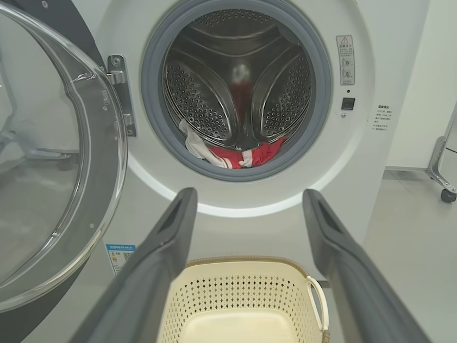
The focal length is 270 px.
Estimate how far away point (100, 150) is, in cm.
35.7
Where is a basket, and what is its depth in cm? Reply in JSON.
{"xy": [240, 309], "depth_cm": 60.0}
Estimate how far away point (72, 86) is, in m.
0.297
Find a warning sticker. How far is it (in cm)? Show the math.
Location: (344, 39)
Opposite edges: (344, 36), (349, 85)
Size in pixels = sqrt((349 - 344)^2 + (85 - 36)^2) = 49 px
Real size: about 7.8 cm
Distance = focal length * real size / size in pixels = 270 * 7.8 / 49 = 43.0 cm
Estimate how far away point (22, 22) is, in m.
0.218
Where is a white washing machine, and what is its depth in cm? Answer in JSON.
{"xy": [257, 52], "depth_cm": 72.9}
